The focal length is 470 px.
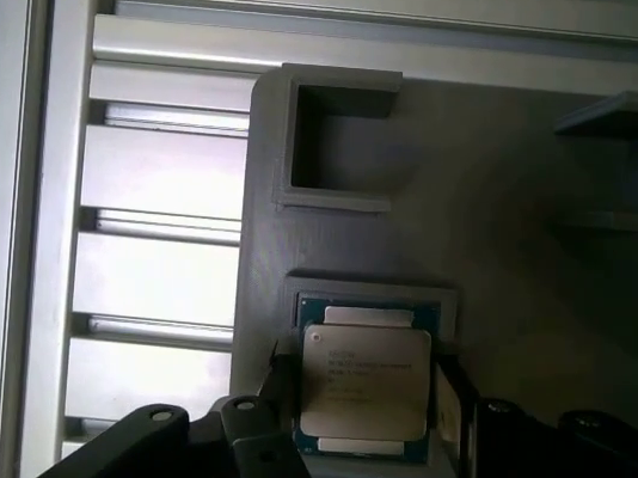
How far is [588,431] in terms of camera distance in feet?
0.330

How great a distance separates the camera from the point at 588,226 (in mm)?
144

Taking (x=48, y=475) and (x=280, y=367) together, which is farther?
(x=280, y=367)

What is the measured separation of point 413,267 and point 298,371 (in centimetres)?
5.3

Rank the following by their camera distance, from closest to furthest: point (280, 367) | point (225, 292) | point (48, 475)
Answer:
point (48, 475), point (280, 367), point (225, 292)

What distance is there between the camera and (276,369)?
149mm

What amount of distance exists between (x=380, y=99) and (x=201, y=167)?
0.071 m

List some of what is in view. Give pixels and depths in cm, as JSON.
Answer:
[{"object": "cpu", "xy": [364, 382], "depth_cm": 15.5}, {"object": "slatted table", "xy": [160, 185], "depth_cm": 17.4}]

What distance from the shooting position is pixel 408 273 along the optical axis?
16.7cm

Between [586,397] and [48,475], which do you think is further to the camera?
[586,397]

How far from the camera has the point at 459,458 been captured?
0.117 m

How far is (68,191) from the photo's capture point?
0.175 metres

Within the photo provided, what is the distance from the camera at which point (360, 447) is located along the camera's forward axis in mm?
159

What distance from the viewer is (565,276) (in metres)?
0.166

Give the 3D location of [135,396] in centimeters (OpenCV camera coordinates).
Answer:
(-6.9, 5.9, 17.9)

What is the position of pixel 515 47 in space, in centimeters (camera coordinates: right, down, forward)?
(7.2, -7.0, 16.9)

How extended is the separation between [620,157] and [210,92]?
14.9 centimetres

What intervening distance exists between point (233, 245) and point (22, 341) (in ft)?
0.294
